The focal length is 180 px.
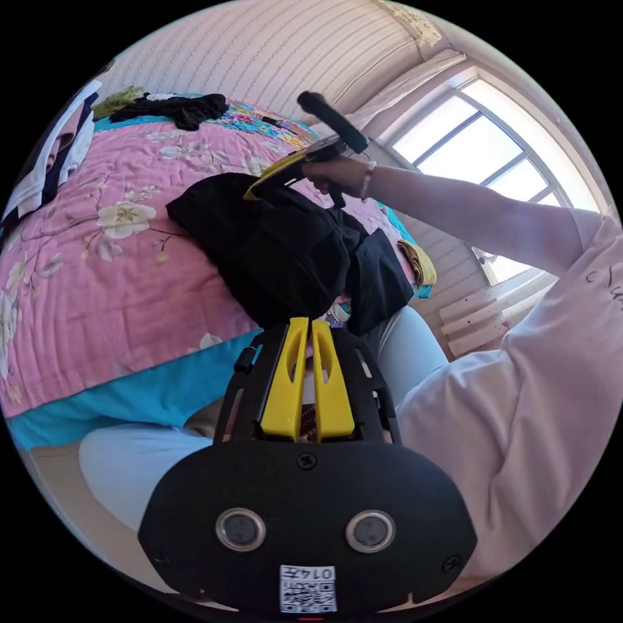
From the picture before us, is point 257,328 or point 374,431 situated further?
point 257,328

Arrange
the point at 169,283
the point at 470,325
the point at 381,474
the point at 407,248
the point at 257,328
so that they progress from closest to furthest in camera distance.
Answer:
the point at 381,474, the point at 169,283, the point at 257,328, the point at 407,248, the point at 470,325

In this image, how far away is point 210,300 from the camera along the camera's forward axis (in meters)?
0.232

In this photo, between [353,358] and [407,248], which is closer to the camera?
[353,358]

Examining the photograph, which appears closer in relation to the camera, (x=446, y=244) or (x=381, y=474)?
(x=381, y=474)

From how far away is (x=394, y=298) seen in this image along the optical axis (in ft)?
1.794

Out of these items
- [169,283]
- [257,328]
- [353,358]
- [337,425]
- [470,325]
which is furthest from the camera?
[470,325]

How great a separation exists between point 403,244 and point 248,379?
0.946 m

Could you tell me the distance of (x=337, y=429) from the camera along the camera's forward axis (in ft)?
0.198

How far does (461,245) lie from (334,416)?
2.039m

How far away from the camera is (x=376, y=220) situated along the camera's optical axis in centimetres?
79.7

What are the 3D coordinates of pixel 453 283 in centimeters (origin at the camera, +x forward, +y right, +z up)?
(145.4, 137.9, 33.8)

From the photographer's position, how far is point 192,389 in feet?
0.724

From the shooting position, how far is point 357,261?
0.408 m

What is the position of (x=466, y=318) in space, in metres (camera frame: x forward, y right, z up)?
(1.359, 1.441, -0.003)

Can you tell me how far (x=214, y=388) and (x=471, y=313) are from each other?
6.513ft

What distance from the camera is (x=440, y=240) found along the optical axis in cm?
145.3

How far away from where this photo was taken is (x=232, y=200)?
0.803ft

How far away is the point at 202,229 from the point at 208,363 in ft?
0.662

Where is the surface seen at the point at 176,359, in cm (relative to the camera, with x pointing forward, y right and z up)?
(19.4, -17.6, -5.3)

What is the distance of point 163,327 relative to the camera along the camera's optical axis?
0.608ft

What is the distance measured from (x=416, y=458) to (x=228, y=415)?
7.2cm

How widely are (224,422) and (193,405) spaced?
0.794ft
